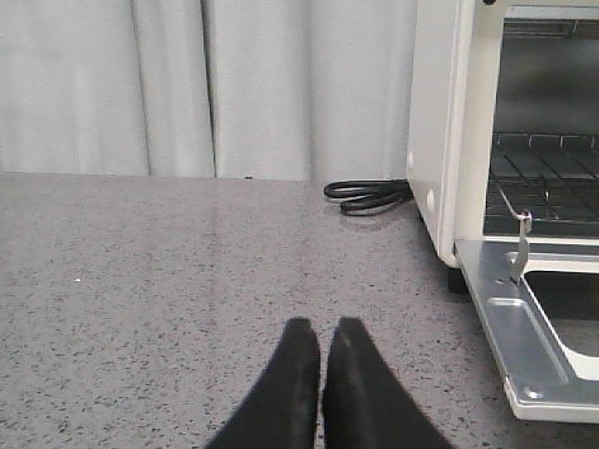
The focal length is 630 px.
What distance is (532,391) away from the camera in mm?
250

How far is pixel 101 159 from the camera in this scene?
0.694 meters

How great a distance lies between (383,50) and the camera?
648 mm

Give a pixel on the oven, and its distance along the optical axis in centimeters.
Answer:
(458, 124), 36.3 centimeters

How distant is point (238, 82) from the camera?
2.150 ft

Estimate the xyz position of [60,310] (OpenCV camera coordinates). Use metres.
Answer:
(-0.146, 0.052, 0.397)

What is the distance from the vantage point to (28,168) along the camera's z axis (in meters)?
0.709

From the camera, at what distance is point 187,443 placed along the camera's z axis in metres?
0.283

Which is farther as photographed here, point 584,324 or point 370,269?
point 370,269

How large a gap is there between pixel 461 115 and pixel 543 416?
18.1 cm

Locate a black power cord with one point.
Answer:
[366,193]

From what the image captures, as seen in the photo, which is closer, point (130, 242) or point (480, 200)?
point (480, 200)

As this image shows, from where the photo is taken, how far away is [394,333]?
1.216 ft

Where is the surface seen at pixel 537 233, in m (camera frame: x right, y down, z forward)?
(0.152, 0.006, 0.396)

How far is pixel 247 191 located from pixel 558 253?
1.136ft

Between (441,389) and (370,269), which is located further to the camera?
(370,269)

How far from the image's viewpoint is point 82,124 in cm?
68.5

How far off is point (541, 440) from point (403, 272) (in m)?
0.184

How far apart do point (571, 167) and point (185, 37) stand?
39.7 centimetres
